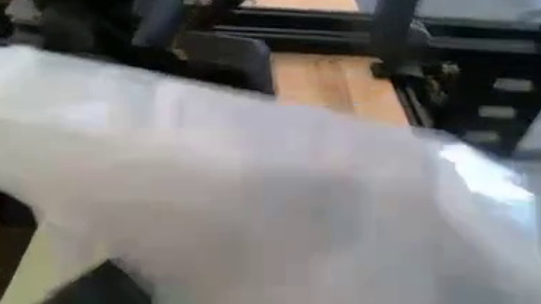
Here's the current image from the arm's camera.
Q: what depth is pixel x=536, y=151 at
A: 1799 mm
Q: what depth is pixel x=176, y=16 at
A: 235 mm
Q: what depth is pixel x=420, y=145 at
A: 76 mm
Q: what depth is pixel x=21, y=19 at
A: 226 mm
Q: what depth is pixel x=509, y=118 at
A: 617 mm
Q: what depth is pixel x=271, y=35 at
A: 540 mm
